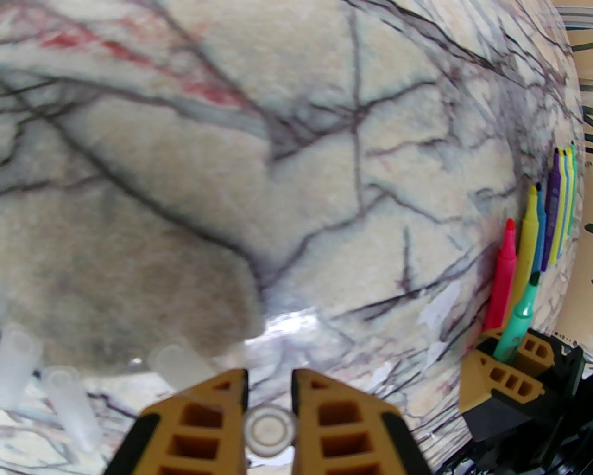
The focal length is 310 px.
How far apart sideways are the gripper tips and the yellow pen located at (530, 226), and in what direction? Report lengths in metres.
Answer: Probably 0.20 metres to the right.
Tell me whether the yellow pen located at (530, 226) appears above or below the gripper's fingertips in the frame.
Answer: In the frame, the yellow pen located at (530, 226) is above the gripper's fingertips.
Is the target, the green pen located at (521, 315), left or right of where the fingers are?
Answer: Right, no doubt.
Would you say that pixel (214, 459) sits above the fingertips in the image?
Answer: No.
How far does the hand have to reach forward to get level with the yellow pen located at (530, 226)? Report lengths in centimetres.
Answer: 7 centimetres more.
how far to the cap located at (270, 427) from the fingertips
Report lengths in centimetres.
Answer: Something like 3 centimetres.
